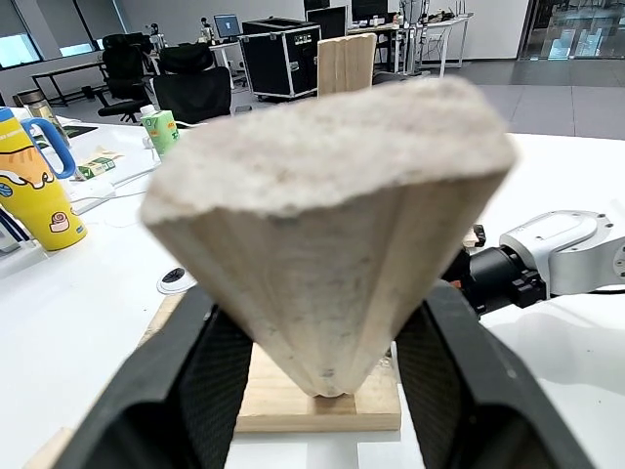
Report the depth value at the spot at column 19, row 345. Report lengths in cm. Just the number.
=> 33.1
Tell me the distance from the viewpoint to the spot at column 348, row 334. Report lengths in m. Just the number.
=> 0.071
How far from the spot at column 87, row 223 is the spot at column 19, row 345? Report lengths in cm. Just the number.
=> 29.0
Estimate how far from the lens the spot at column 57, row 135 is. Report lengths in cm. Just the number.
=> 48.6
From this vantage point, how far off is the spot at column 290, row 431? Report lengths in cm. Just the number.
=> 22.5
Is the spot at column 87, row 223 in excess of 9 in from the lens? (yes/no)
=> Yes.
